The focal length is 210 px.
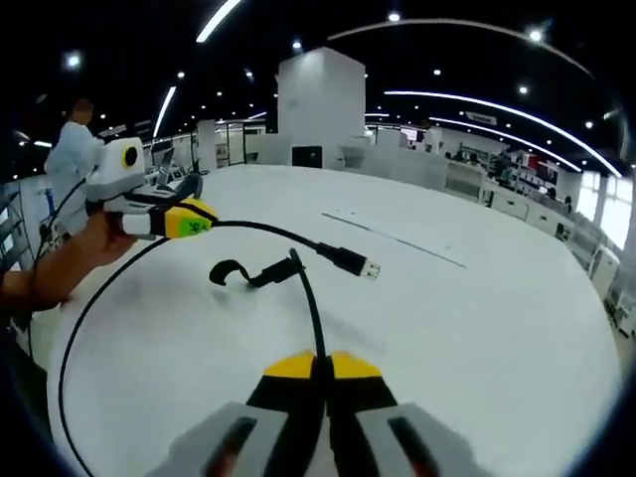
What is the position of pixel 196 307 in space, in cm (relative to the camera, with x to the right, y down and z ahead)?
(-13.4, 5.9, 19.3)

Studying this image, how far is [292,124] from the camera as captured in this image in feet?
9.735

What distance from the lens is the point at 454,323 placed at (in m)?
0.175

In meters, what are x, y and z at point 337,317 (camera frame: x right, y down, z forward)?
(0.017, 0.061, 0.193)

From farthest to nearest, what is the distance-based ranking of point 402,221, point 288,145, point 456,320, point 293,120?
point 293,120, point 288,145, point 402,221, point 456,320

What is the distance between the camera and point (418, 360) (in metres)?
0.144

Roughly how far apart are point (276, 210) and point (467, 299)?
16.86 inches

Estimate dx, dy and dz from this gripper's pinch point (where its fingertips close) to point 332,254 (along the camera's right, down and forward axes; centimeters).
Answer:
(-0.1, -5.4, 3.8)

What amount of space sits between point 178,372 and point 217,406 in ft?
0.159

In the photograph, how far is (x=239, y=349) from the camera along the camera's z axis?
155mm

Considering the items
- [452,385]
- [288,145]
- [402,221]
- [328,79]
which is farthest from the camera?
[328,79]

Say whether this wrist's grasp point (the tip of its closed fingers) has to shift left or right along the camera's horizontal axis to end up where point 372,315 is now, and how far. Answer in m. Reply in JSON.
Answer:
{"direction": "right", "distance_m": 0.040}

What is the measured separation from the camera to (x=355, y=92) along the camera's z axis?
2.769 m

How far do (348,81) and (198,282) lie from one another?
3.735 m

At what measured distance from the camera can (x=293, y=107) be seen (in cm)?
280.7

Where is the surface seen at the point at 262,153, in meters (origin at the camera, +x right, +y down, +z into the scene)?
(-0.536, -0.939, 1.765)

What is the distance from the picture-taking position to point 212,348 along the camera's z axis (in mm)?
151

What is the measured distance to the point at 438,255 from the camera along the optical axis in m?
0.298

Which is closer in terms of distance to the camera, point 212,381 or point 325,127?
point 212,381

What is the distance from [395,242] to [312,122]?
3.114 meters

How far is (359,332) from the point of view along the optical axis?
0.576 feet

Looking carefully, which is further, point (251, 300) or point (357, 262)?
point (251, 300)

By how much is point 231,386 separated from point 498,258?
1.463 feet

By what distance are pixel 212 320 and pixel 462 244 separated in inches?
16.44

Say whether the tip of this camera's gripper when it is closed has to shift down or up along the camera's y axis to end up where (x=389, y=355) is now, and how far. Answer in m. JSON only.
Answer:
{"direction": "down", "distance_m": 0.029}

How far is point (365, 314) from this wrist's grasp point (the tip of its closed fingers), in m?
0.075
